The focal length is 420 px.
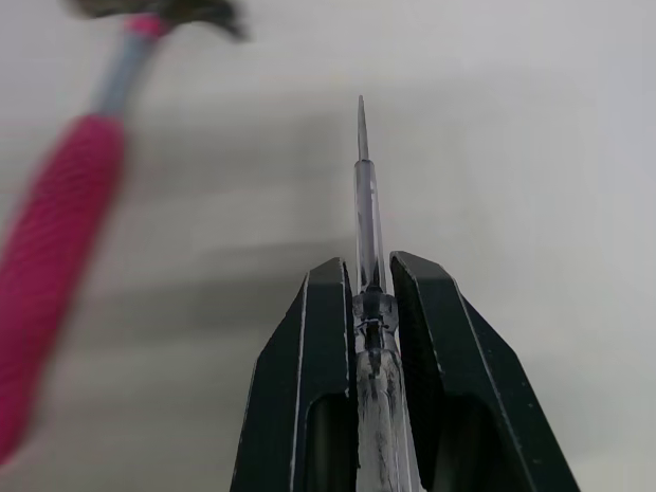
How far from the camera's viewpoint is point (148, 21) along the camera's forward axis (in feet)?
0.545

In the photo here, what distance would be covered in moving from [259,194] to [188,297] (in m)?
0.041

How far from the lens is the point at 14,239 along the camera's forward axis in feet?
0.398

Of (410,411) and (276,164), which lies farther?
(276,164)

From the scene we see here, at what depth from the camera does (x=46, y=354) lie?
11.5 cm

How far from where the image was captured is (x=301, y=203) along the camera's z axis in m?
0.137

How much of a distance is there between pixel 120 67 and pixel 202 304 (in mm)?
106

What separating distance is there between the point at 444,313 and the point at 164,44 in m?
0.160

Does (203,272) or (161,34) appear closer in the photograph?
(203,272)

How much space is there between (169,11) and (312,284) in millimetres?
149

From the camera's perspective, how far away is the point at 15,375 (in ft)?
0.361

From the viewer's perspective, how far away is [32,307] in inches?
4.54

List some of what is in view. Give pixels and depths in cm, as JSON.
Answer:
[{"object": "small screwdriver", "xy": [363, 192], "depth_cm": 12.0}]

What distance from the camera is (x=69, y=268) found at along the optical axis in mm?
123

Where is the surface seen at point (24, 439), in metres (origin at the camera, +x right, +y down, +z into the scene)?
(-0.078, 0.050, 0.105)

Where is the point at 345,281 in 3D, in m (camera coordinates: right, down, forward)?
(0.004, 0.007, 0.085)

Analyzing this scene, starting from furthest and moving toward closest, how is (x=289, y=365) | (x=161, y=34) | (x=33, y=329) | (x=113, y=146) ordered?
(x=161, y=34) > (x=113, y=146) > (x=33, y=329) > (x=289, y=365)

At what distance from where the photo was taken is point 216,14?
0.175 metres
